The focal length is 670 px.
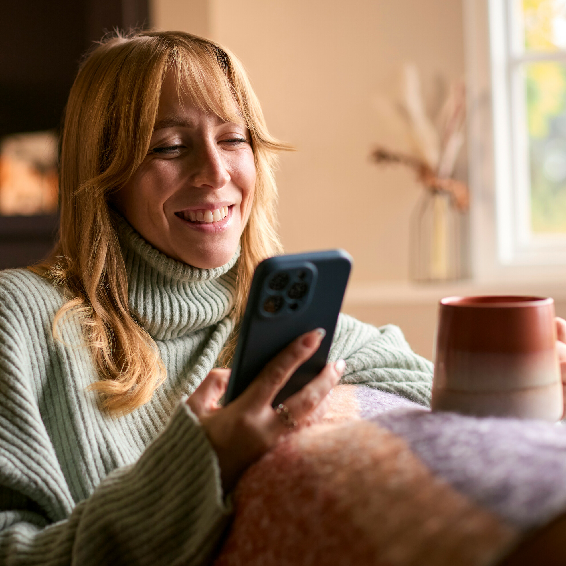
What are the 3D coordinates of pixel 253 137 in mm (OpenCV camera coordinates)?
(-50, -247, 1124)

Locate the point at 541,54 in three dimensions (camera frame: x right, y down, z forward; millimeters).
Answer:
(983, -869, 2516)

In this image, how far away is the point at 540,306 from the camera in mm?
595

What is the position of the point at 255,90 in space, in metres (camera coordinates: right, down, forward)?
(-0.10, -0.70, 2.43)

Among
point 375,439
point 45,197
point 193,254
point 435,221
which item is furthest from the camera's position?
point 45,197

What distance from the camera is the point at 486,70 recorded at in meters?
2.43

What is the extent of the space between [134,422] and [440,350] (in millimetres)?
490

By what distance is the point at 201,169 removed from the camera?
3.29 ft

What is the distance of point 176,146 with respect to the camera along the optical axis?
1004 millimetres

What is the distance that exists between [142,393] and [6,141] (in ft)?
7.45

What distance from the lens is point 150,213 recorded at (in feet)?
3.34

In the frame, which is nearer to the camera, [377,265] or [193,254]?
[193,254]

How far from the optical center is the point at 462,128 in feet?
7.87

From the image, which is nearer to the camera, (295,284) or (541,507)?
(541,507)

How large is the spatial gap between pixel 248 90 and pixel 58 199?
0.39m

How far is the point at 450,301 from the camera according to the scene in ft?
2.08

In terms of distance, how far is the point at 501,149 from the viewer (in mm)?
2475

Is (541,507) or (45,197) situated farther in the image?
(45,197)

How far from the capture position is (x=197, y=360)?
103 centimetres

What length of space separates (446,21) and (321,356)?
203cm

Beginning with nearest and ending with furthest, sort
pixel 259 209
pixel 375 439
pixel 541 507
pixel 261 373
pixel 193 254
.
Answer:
pixel 541 507, pixel 375 439, pixel 261 373, pixel 193 254, pixel 259 209

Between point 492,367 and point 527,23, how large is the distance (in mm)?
2346

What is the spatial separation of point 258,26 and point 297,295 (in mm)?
2017
